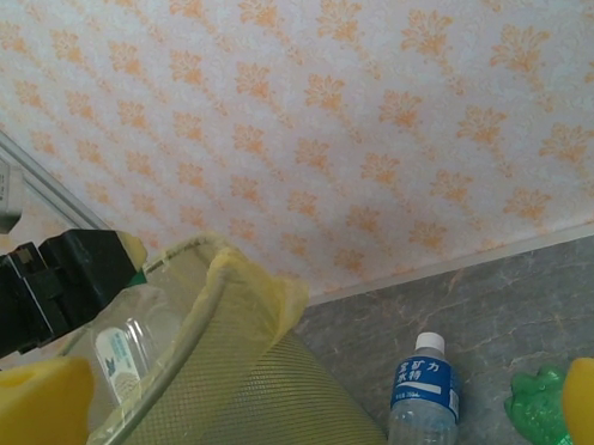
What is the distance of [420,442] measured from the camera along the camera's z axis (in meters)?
0.41

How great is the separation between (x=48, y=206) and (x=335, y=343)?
0.59m

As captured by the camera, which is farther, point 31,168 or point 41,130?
point 31,168

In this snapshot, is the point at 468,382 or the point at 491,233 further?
the point at 491,233

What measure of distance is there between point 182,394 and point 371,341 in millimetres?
376

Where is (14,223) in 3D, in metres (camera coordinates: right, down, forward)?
(-0.197, 0.000, 0.340)

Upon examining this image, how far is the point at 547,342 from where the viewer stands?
1.483ft

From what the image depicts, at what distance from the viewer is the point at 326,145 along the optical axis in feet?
2.02

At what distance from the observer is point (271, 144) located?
2.129 ft

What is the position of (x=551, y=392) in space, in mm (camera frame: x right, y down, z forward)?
(200, 134, 358)

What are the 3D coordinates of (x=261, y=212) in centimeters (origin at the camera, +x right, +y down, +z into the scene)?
(-5.5, -1.7, 74.8)

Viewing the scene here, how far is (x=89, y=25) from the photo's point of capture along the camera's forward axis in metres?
0.62

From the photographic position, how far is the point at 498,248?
59.9 centimetres

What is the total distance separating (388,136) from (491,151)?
12.4 cm

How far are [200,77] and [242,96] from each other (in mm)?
61

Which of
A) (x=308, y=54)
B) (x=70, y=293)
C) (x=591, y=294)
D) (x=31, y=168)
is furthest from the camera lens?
(x=31, y=168)

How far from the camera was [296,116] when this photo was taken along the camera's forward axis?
602 mm

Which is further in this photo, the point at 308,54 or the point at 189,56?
the point at 189,56

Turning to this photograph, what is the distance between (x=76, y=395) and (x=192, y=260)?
15.63 inches

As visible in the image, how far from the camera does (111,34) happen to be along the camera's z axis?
619 mm

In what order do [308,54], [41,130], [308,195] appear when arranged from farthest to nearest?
[41,130] > [308,195] > [308,54]

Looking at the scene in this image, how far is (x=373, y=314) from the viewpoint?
668mm

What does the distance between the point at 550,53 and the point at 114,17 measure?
51.8cm
